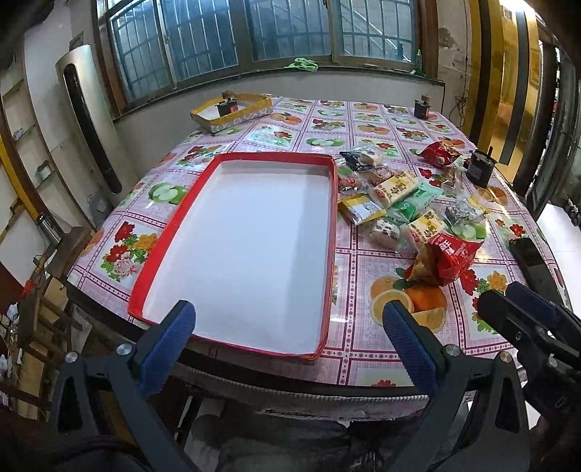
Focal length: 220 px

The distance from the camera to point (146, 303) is 23 cm.
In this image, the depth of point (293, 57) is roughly 108 cm.
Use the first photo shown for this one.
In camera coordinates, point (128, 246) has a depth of 29 cm.
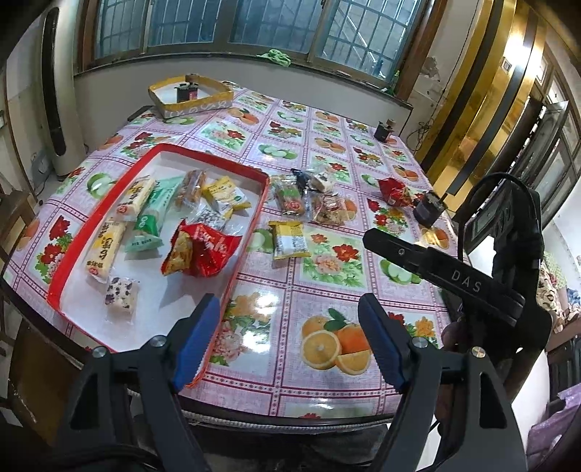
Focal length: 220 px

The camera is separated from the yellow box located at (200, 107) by 42 cm.
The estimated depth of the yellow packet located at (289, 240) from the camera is 29 cm.
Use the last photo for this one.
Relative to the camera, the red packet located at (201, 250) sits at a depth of 19 cm.
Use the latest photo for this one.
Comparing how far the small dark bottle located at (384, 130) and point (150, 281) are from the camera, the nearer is point (150, 281).
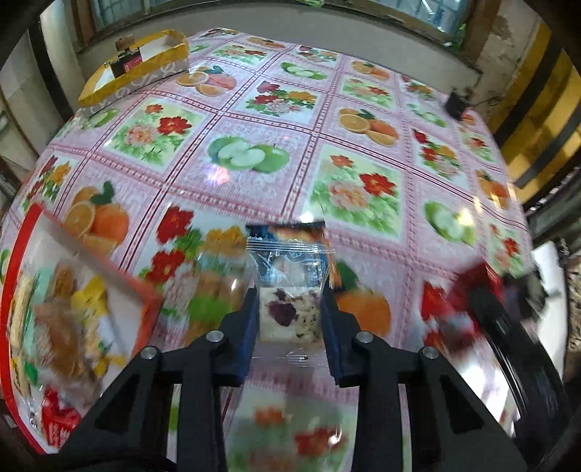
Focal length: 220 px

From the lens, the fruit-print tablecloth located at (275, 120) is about 23 cm away.
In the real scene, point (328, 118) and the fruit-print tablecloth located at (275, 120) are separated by 7 cm, point to point.
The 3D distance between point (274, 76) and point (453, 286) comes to 36 cm.
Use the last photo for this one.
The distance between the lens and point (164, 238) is 16 cm.
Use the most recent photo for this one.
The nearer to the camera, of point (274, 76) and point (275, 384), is point (275, 384).
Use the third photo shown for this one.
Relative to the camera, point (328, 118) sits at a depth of 24 cm.
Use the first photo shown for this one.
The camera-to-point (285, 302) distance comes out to 22 cm.
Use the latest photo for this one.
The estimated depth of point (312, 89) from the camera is 27 cm.
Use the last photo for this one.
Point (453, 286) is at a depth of 16 cm.
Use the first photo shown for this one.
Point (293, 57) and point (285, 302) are 150 cm apart.
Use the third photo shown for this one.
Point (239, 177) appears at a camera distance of 19 cm.
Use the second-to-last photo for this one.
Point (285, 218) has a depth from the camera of 33 cm.
